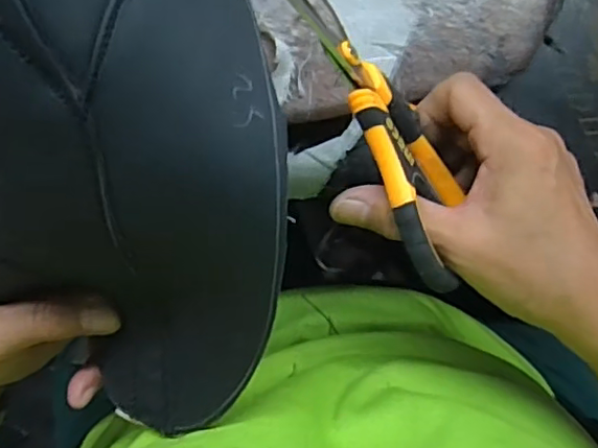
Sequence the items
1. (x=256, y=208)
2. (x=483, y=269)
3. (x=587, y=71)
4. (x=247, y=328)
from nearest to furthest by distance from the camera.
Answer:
(x=256, y=208)
(x=247, y=328)
(x=483, y=269)
(x=587, y=71)

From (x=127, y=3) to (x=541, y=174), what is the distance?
6.81 inches

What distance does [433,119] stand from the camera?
290 millimetres

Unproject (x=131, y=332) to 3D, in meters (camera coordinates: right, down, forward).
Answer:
(-0.070, 0.045, 0.277)

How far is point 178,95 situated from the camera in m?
0.197

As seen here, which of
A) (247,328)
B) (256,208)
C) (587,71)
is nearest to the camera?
(256,208)

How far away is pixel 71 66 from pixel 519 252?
179 millimetres

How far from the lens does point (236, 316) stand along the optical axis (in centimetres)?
23.0

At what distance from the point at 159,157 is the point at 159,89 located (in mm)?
21

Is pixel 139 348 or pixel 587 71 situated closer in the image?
pixel 139 348

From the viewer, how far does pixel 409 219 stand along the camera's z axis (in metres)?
0.254

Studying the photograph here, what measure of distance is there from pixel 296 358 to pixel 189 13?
0.190 metres

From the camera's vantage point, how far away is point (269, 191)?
0.206 metres

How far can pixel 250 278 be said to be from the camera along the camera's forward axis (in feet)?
0.715

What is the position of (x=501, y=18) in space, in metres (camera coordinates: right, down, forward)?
(0.113, -0.116, 0.334)

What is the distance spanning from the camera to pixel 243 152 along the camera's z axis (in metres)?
0.204

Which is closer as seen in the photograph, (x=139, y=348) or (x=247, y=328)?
(x=247, y=328)

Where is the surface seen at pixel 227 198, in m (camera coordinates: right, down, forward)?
(-0.023, -0.009, 0.207)

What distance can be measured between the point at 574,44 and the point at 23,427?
1.604ft

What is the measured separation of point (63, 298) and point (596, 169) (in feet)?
0.957

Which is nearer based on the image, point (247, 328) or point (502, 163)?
point (247, 328)

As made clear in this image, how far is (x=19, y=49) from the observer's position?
0.183 m

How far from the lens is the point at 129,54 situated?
0.624 ft
